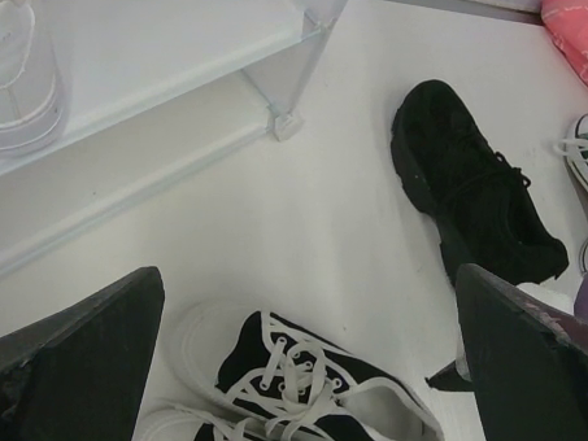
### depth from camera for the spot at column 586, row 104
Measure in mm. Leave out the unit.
752

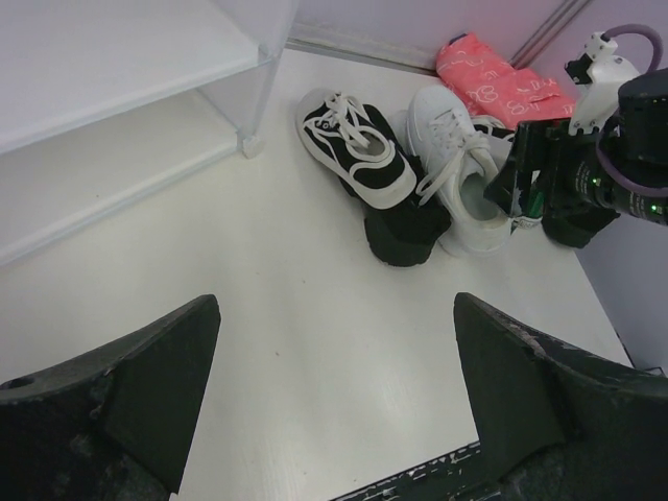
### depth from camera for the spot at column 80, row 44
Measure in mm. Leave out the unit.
372

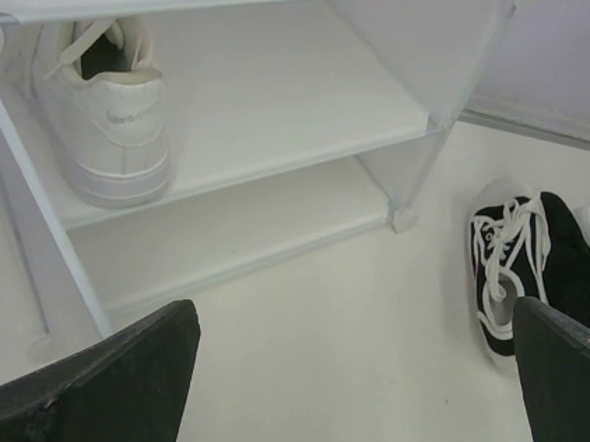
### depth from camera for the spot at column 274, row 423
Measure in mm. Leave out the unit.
501

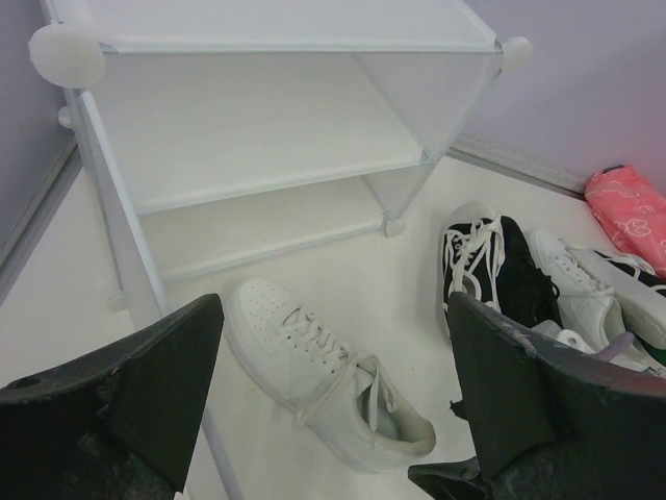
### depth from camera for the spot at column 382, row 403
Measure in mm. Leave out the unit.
422

